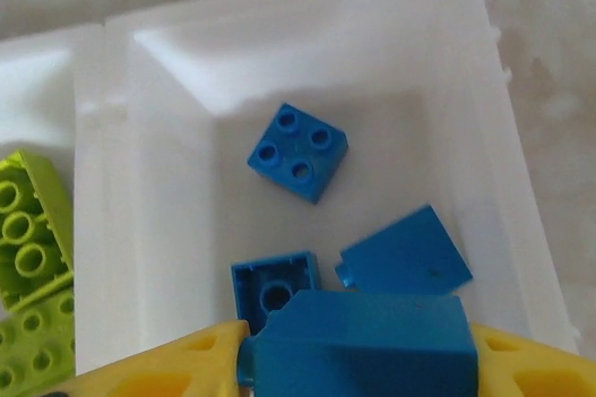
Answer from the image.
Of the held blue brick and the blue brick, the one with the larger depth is the blue brick.
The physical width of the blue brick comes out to 3.4 centimeters.
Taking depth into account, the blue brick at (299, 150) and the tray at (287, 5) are 6.3 centimeters apart.
